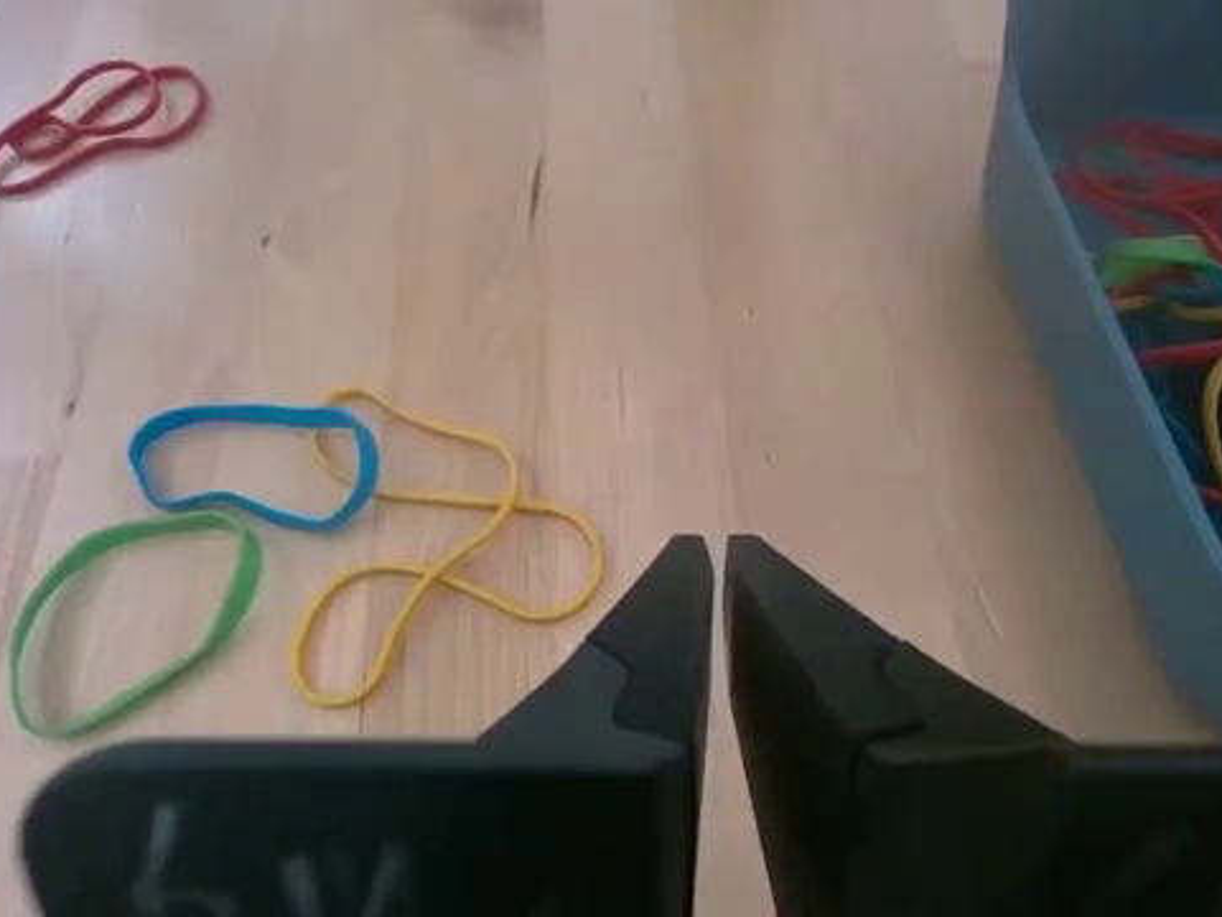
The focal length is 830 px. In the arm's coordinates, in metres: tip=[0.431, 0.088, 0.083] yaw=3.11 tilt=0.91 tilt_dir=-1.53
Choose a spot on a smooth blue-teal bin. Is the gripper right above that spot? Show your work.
Smooth blue-teal bin: at (1095, 383)
Going straight down, the gripper lands at: (719, 746)
Error right in the image ≈ 0.087 m
Error up in the image ≈ 0.069 m
Image right, in the arm's axes = (cos(yaw), sin(yaw)) = (cos(3.11), sin(3.11)) = (-1.000, 0.032)
Image up, in the arm's axes = (-sin(yaw), cos(yaw)) = (-0.032, -1.000)
Move = error right × image right + error up × image up = 0.087 × (-1.000, 0.032) + 0.069 × (-0.032, -1.000) = (-0.089, -0.066) m
Target = tip + move = (0.431, 0.088) + (-0.089, -0.066) = (0.342, 0.022) m
Distance to move = √((-0.089)² + (-0.066)²) = 0.111 m
Lined up (within 0.02 m)? 0.111 ≥ 0.02, so no
